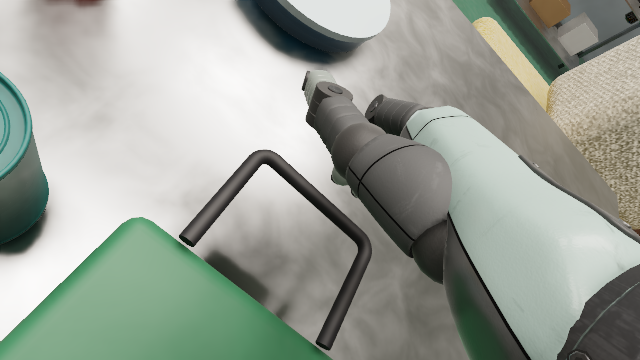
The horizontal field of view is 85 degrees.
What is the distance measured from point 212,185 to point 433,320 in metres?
0.25

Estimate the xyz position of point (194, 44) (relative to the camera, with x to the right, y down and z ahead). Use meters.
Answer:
(-0.106, -0.114, 0.293)

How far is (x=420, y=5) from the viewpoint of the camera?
0.53 metres

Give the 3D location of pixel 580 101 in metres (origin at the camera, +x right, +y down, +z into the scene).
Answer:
(0.764, -0.230, 1.019)

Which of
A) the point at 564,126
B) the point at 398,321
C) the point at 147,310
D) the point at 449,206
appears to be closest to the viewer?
the point at 449,206

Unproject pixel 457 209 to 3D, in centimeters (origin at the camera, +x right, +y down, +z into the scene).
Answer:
(3.6, 0.8, 9.0)

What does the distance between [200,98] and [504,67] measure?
1.882ft

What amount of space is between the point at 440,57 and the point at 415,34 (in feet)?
0.17

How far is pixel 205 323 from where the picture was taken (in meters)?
0.17

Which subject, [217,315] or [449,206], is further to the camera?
[217,315]

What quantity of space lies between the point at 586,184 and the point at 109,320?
2.599 feet

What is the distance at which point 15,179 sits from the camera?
14.0 cm

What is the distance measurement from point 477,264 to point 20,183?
0.581ft

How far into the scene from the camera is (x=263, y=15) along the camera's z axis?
1.139ft

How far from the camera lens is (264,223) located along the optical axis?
0.903 feet

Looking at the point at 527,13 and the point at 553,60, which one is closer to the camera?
the point at 527,13

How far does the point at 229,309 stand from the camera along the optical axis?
183 millimetres

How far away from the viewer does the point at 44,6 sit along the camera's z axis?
0.24 m

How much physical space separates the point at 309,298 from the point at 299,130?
149 millimetres

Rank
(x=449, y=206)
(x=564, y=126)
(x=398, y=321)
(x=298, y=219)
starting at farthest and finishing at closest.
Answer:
(x=564, y=126)
(x=398, y=321)
(x=298, y=219)
(x=449, y=206)

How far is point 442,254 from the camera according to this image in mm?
92

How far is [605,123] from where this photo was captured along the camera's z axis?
0.93 meters
